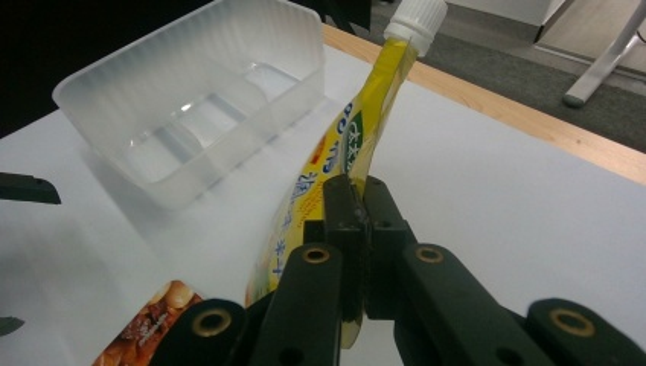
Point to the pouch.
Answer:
(346, 156)

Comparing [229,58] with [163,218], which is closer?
[163,218]

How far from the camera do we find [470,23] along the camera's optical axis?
61.73 inches

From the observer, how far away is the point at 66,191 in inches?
13.70

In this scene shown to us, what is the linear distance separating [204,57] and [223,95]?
4.7cm

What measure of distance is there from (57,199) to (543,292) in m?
0.349

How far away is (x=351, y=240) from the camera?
80 millimetres

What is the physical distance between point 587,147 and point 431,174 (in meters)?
0.168

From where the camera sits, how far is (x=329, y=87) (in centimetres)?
39.6

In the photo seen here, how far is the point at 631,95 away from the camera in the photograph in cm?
117.9

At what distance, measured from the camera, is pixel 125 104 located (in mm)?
351

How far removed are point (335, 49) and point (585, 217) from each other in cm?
33.5

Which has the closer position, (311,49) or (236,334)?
(236,334)

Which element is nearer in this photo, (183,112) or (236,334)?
(236,334)

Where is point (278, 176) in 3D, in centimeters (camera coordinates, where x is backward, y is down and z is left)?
(-32.4, -0.8, 4.2)

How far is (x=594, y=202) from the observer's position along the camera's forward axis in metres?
0.269

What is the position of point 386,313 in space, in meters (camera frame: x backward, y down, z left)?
(-0.082, 0.032, -0.016)

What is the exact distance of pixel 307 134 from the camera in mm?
352
